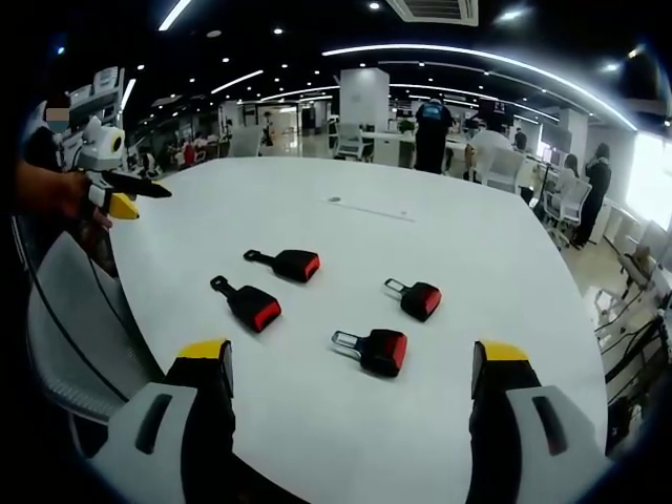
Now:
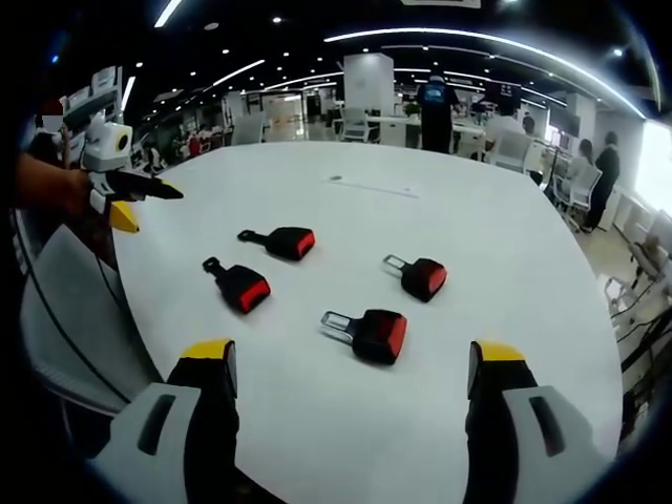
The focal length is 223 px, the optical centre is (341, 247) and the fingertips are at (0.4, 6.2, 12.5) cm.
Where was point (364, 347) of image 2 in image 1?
[372, 362]
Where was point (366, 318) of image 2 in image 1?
[373, 337]
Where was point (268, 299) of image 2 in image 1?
[279, 319]
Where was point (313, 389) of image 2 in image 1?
[327, 400]
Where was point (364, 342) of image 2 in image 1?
[372, 358]
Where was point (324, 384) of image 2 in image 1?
[337, 396]
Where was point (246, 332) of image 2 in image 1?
[259, 349]
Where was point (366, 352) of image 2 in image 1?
[374, 367]
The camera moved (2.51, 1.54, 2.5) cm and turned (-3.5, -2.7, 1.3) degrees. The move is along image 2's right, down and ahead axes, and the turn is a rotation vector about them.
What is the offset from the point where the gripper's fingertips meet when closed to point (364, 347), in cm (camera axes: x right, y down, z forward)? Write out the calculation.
Match in image 1: (372, 362)
Lens distortion: too large to triangulate
Depth ≈ 20.3 cm
Right of the camera ≈ 2.3 cm
Down from the camera ≈ 9.8 cm
Offset = (right, down, depth) − fingertips = (2.3, 9.8, 20.3) − (0.4, 6.2, 12.5) = (1.9, 3.6, 7.8) cm
Between the fingers? no
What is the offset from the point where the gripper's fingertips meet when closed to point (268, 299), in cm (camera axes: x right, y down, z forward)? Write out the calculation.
Match in image 1: (279, 319)
Lens distortion: small
Corrected for the turn = (279, 319) rotated by (3.5, 2.7, -1.3) degrees = (293, 305)
Shift in x = 293 − 268 = 25 px
Pixels from centre = 293 − 341 = -48 px
Depth = (focal length × move right − pixels from centre × move ahead) ÷ shift = (223 × 2.51 − (-48) × 2.5) ÷ 25 = (559.73 − (-120)) ÷ 25 = 679.73 ÷ 25 = 27.2 cm
Right of the camera ≈ -9.5 cm
Down from the camera ≈ 6.8 cm
Offset = (right, down, depth) − fingertips = (-9.5, 6.8, 27.2) − (0.4, 6.2, 12.5) = (-9.9, 0.6, 14.7) cm
Between the fingers? no
